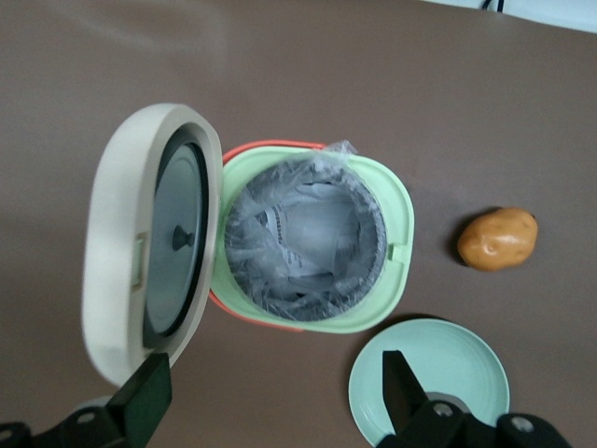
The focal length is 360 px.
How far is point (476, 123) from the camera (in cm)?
45.4
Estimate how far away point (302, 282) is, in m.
0.308
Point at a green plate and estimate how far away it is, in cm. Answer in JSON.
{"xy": [451, 359], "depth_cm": 46.1}
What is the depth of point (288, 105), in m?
0.482
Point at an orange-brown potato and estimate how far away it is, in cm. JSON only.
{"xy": [498, 240], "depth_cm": 40.5}
